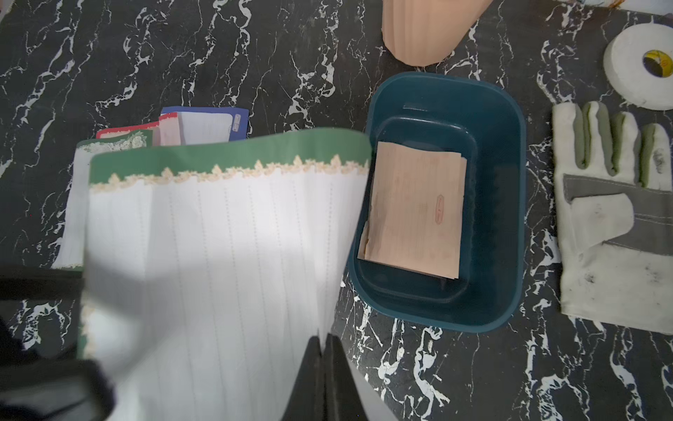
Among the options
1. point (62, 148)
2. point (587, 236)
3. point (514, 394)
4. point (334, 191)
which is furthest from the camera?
point (62, 148)

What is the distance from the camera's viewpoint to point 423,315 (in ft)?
0.722

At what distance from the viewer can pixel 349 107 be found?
1.069 feet

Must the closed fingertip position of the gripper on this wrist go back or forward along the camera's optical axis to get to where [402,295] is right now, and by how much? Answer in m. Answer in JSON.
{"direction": "forward", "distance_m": 0.178}

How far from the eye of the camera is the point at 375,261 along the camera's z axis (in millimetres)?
281

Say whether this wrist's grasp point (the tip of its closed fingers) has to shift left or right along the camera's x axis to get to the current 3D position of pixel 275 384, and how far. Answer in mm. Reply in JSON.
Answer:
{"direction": "left", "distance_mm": 21}

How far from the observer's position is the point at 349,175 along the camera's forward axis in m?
0.087

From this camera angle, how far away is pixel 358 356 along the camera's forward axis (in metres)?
0.268

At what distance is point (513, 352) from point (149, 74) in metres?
0.580

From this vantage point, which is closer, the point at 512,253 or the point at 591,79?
the point at 512,253

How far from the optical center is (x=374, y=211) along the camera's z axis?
0.932ft

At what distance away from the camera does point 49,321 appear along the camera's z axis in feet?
0.928

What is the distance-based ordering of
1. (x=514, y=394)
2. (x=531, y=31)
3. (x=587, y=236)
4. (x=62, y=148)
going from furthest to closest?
(x=531, y=31) > (x=62, y=148) > (x=587, y=236) > (x=514, y=394)

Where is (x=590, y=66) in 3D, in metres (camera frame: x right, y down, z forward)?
(0.373, -0.194, 0.332)

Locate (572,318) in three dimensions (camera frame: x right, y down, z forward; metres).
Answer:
(0.286, 0.114, 0.273)

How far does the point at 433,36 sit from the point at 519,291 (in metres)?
0.276

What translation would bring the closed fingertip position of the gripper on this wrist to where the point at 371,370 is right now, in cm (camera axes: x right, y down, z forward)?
(5.0, 11.5, 17.1)

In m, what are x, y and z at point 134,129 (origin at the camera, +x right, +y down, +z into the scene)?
(-0.263, -0.108, 0.323)

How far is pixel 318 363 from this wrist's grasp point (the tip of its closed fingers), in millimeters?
21

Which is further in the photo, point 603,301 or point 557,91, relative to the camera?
point 557,91

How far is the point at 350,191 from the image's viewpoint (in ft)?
0.289

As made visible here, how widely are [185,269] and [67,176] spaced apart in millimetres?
371

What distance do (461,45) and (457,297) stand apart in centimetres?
32.9

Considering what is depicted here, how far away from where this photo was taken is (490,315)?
223 mm

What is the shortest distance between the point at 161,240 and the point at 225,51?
35.2 centimetres

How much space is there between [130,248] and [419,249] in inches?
10.45

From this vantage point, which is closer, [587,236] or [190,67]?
[587,236]
